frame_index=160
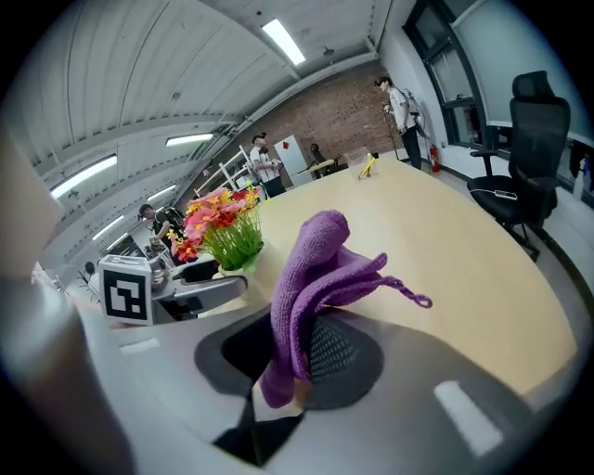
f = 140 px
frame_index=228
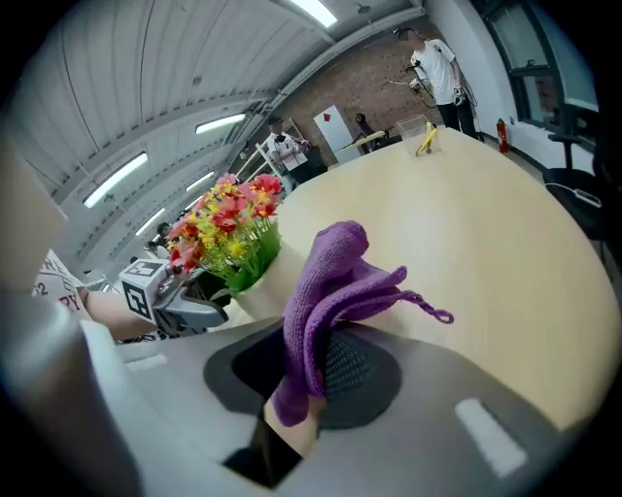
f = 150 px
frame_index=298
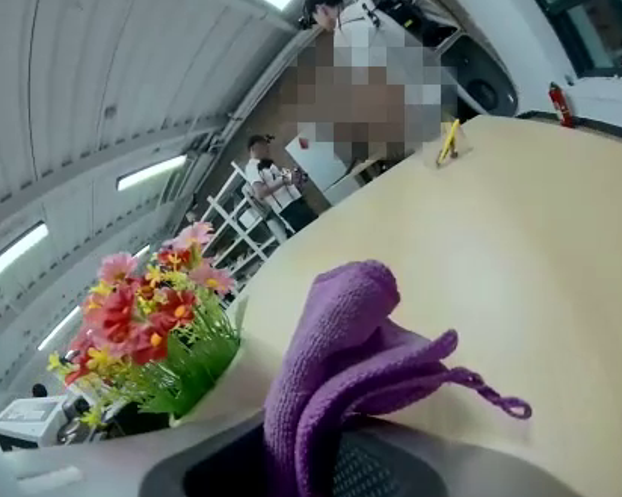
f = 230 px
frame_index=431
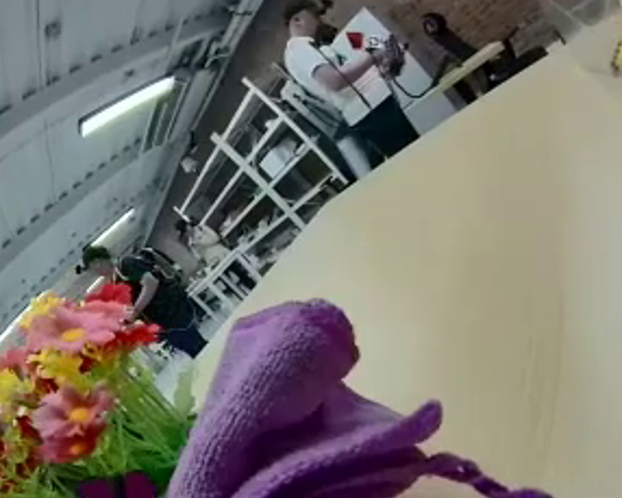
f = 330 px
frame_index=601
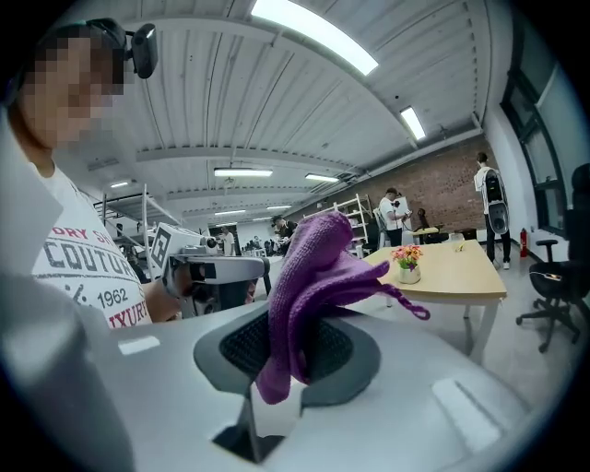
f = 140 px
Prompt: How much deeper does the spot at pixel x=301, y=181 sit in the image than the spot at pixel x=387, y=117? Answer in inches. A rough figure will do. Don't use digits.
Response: one hundred fifteen inches

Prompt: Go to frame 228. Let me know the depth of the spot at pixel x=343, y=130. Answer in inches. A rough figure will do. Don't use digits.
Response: ninety-eight inches

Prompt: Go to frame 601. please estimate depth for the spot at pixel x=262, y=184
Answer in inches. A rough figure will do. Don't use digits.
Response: one hundred seventy-six inches

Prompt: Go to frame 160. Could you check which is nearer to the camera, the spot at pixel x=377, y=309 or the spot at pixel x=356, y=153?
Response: the spot at pixel x=377, y=309

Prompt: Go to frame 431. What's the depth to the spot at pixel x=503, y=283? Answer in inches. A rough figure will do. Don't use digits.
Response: nine inches

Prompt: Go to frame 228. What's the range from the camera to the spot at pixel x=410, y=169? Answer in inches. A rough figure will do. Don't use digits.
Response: thirteen inches

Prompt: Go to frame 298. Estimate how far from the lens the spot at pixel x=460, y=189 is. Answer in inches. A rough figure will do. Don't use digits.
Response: thirteen inches

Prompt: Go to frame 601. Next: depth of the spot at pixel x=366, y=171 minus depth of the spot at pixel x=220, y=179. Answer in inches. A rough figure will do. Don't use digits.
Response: twenty-seven inches

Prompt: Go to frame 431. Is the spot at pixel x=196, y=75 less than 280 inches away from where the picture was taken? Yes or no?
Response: yes

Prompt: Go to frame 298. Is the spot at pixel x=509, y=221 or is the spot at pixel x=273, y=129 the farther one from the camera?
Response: the spot at pixel x=273, y=129

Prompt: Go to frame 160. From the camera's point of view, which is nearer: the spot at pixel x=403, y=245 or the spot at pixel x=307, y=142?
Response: the spot at pixel x=403, y=245

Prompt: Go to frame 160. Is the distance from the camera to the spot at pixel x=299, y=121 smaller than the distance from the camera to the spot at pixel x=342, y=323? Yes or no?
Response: no

